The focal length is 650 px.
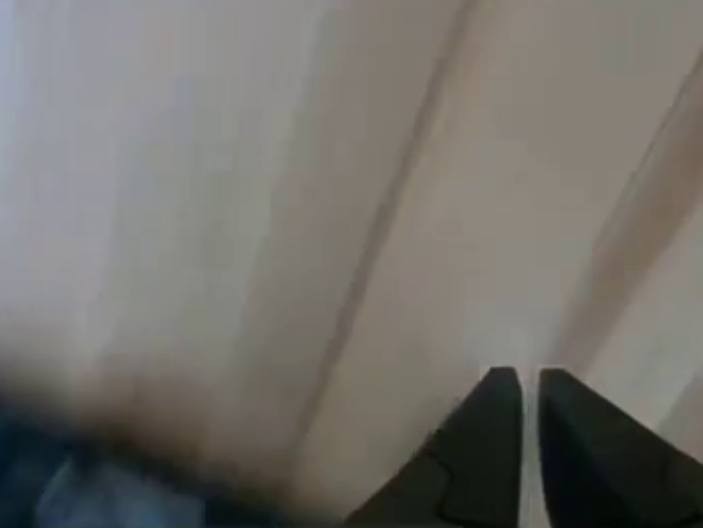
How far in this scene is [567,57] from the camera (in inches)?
5.94

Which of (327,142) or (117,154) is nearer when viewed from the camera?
(327,142)

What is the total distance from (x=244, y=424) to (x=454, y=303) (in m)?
0.087

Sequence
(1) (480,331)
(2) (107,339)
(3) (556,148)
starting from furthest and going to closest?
(2) (107,339)
(1) (480,331)
(3) (556,148)

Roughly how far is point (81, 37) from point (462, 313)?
0.413 ft

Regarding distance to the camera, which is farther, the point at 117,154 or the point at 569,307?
the point at 117,154

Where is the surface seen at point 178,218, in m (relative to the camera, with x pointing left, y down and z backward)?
(0.049, -0.013, -0.202)

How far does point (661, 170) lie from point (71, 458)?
0.211m

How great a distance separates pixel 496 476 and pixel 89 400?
20.7 cm

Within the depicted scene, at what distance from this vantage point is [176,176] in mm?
196

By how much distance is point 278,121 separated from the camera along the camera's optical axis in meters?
0.180

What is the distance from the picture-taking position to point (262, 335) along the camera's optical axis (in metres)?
0.210

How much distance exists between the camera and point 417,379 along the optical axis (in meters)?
0.200

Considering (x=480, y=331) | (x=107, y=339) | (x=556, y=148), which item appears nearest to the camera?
(x=556, y=148)

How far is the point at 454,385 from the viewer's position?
19.7cm

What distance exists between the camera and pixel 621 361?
0.177 m

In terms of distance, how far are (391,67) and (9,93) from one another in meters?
0.110

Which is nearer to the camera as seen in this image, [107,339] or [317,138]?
[317,138]

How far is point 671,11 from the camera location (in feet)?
0.458

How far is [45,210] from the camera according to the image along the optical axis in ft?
0.705

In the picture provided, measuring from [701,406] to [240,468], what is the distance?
6.11 inches

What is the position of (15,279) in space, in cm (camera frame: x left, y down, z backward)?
(10.6, 0.5, -23.0)

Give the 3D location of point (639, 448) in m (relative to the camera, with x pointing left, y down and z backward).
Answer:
(-0.033, 0.021, -0.070)
